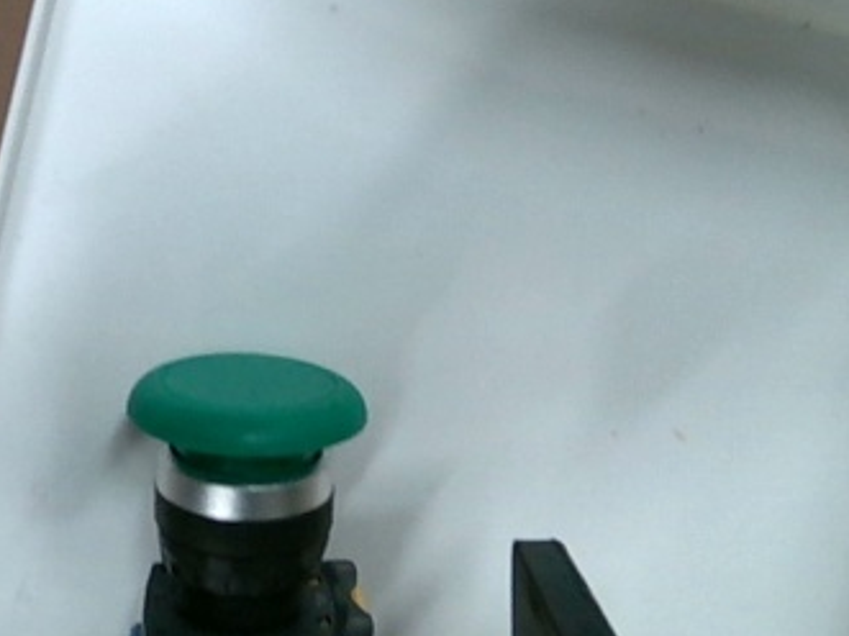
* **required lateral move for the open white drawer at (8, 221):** left
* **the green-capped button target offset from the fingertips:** 0.004 metres to the right; 0.028 metres up; 0.004 metres back
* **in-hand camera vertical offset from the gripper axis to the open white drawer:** 0.053 metres up
